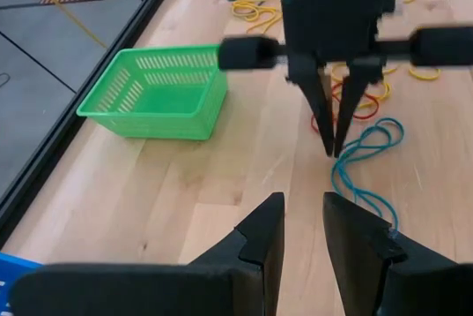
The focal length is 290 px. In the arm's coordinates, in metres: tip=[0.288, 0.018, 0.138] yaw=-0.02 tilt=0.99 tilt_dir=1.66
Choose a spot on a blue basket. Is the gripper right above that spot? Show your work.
Blue basket: pixel (12, 267)
Spot straight below the gripper: (320, 292)
Error right in the picture ≈ -0.245 m
Error up in the picture ≈ 0.017 m
Picture right, in the arm's axes = (cos(yaw), sin(yaw)) = (cos(-0.02), sin(-0.02)) = (1.000, -0.020)
Picture up, in the arm's axes = (-sin(yaw), cos(yaw)) = (0.020, 1.000)
Move = error right × picture right + error up × picture up = -0.245 × (1.000, -0.020) + 0.017 × (0.020, 1.000) = (-0.245, 0.022) m
Target = tip + move = (0.288, 0.018) + (-0.245, 0.022) = (0.043, 0.040) m
Length of the move = √((-0.245)² + 0.022²) = 0.246 m
Lined up (within 0.02 m)? 0.246 ≥ 0.02, so no
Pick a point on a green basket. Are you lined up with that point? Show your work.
Green basket: pixel (155, 98)
Spot straight below the gripper: (320, 292)
Error right in the picture ≈ -0.202 m
Error up in the picture ≈ 0.247 m
Picture right, in the arm's axes = (cos(yaw), sin(yaw)) = (cos(-0.02), sin(-0.02)) = (1.000, -0.020)
Picture up, in the arm's axes = (-sin(yaw), cos(yaw)) = (0.020, 1.000)
Move = error right × picture right + error up × picture up = -0.202 × (1.000, -0.020) + 0.247 × (0.020, 1.000) = (-0.197, 0.251) m
Target = tip + move = (0.288, 0.018) + (-0.197, 0.251) = (0.091, 0.269) m
Length of the move = √((-0.197)² + 0.251²) = 0.319 m
Lined up (within 0.02 m)? 0.319 ≥ 0.02, so no
